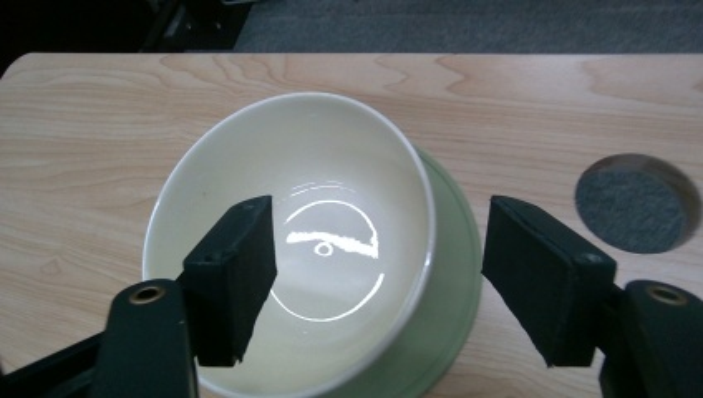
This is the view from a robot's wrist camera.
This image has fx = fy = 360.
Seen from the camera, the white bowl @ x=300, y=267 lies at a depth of 197 millimetres.
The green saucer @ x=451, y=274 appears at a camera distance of 175 millimetres.
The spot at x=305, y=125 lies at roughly 168 millimetres from the camera.
